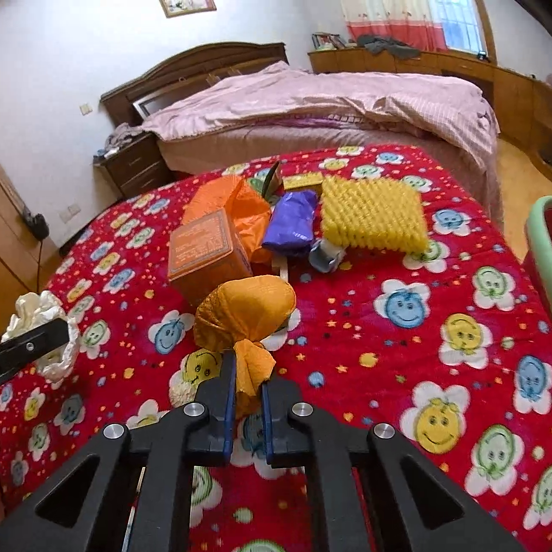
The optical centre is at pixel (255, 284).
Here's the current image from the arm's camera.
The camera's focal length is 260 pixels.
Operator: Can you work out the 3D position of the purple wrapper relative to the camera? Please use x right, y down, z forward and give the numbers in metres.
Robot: 0.029, -0.049, 0.179
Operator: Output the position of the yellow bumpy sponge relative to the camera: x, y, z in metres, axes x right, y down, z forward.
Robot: 0.082, -0.049, 0.157
